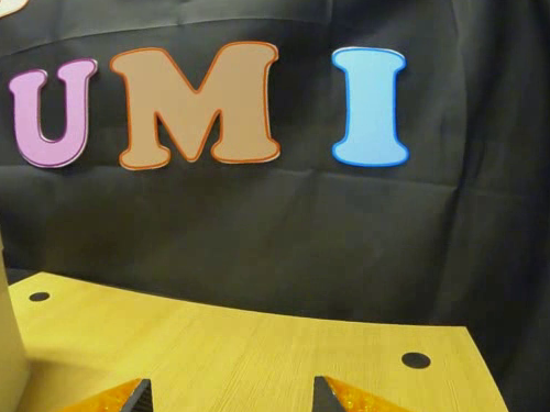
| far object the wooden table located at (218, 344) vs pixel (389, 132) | pixel (389, 132) |
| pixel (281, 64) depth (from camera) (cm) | 70.4 |
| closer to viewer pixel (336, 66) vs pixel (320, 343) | pixel (320, 343) |
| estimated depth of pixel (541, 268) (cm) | 69.6 |
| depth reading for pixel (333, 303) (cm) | 77.2 |
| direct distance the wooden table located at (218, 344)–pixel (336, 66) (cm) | 65.1 |
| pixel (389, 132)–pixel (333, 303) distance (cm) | 43.3 |
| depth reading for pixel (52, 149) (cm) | 77.0 |
